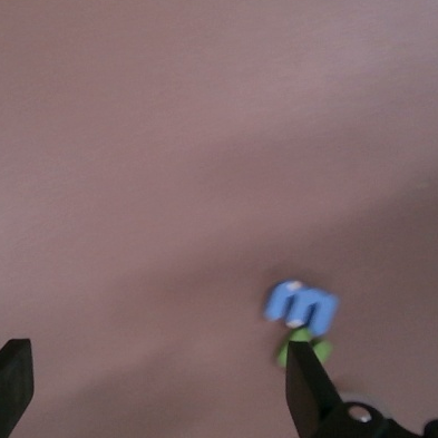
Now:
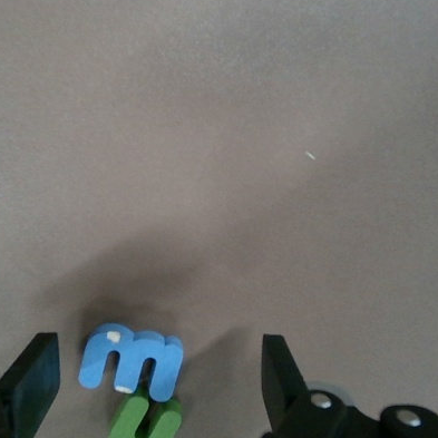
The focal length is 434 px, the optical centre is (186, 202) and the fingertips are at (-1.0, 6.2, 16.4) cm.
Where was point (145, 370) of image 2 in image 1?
[308, 313]
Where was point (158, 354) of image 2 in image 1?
[321, 301]
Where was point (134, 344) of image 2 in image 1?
[304, 293]
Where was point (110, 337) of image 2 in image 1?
[289, 287]
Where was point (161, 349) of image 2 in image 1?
[322, 298]
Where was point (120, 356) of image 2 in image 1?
[294, 300]
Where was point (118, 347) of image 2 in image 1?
[293, 294]
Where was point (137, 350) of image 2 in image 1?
[306, 297]
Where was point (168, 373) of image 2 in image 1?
[327, 314]
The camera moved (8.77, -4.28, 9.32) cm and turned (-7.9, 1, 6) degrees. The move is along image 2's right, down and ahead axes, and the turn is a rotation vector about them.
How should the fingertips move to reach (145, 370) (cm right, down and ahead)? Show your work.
In image 1: (308, 313)
Lens distortion: small
Without the rotation = (308, 313) rotated by (7.9, -1, -6) degrees = (305, 238)
Disparity in x = 305 - 145 = 160 px
Pixels from centre = 305 - 186 = 119 px
Depth = (focal length * move right - pixels from centre * move ahead) / disparity = (434 * 8.77 - 119 * 9.32) / 160 = (3806.18 - 1109.08) / 160 = 2697.1 / 160 = 16.9 cm
Right of the camera = (x - centre x) * depth / focal length = (145 - 186) * 16.9 / 434 = -1.6 cm
Down from the camera = (y - centre y) * depth / focal length = (370 - 202) * 16.9 / 434 = 6.5 cm
Offset = (right, down, depth) - fingertips = (-1.6, 6.5, 16.9) - (-1.0, 6.2, 16.4) = (-0.6, 0.3, 0.5) cm
Between the fingers? yes
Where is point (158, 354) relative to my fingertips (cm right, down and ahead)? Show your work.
In image 1: (321, 301)
Lens distortion: small
Without the rotation = (321, 301) rotated by (7.9, -1, -6) degrees = (317, 226)
Disparity in x = 317 - 158 = 159 px
Pixels from centre = 317 - 186 = 131 px
Depth = (focal length * move right - pixels from centre * move ahead) / disparity = (434 * 8.77 - 131 * 9.32) / 159 = (3806.18 - 1220.92) / 159 = 2585.26 / 159 = 16.3 cm
Right of the camera = (x - centre x) * depth / focal length = (158 - 186) * 16.3 / 434 = -1.1 cm
Down from the camera = (y - centre y) * depth / focal length = (354 - 202) * 16.3 / 434 = 5.7 cm
Offset = (right, down, depth) - fingertips = (-1.1, 5.7, 16.3) - (-1.0, 6.2, 16.4) = (-0.1, -0.5, -0.1) cm
Between the fingers? yes
